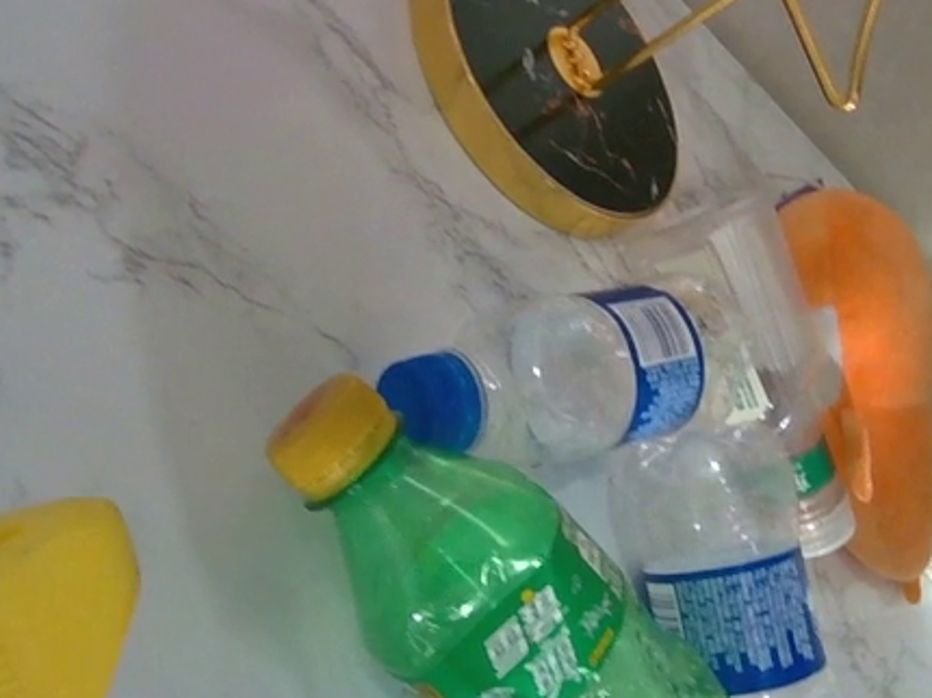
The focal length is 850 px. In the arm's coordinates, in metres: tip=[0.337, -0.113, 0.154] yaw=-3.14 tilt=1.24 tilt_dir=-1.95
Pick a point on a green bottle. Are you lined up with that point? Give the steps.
Green bottle: at (521, 625)
Going straight down, the gripper lands at: (68, 659)
Gap right in the image ≈ 0.081 m
Gap up in the image ≈ 0.013 m
Image right, in the arm's axes = (cos(yaw), sin(yaw)) = (cos(-3.14), sin(-3.14)) = (-1.000, -0.002)
Image up, in the arm's axes = (-sin(yaw), cos(yaw)) = (0.002, -1.000)
Move = gap right * image right + gap up * image up = 0.081 * (-1.000, -0.002) + 0.013 * (0.002, -1.000) = (-0.081, -0.013) m
New position = tip + move = (0.337, -0.113) + (-0.081, -0.013) = (0.256, -0.126) m
Length of the move = sqrt((-0.081)^2 + (-0.013)^2) = 0.082 m
Lined up (within 0.02 m)? 0.082 >= 0.02, so no
